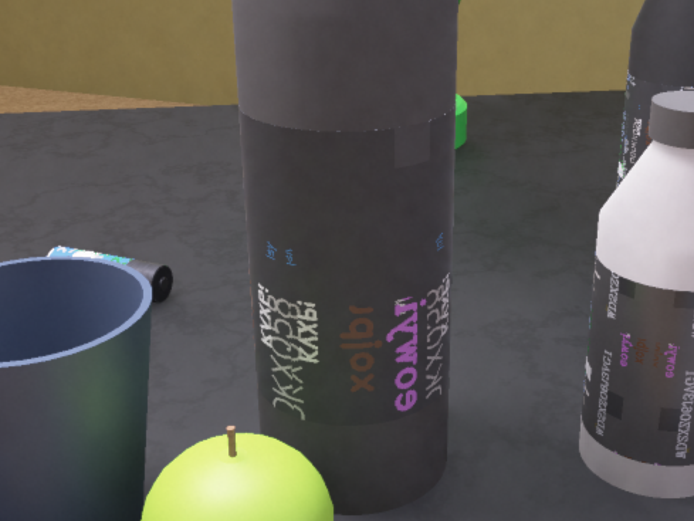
The distance from the camera to the bottle at (x=672, y=305) comes out to 34.2 cm.
The distance separating the cup at (x=43, y=418) and the bottle at (x=672, y=305) is roughly 21.4 cm.
A straight line from the surface at (x=128, y=439) to the surface at (x=412, y=168) would be 13.3 cm long.
The depth of the cup at (x=43, y=418) is 31.0 cm.
From the lens, the surface at (x=128, y=439) is about 33.9 cm away.
Along the camera's viewing axis, the surface at (x=601, y=477) is 38.7 cm out.
For the surface at (x=398, y=520) versus the surface at (x=500, y=2), the deeper object is the surface at (x=500, y=2).
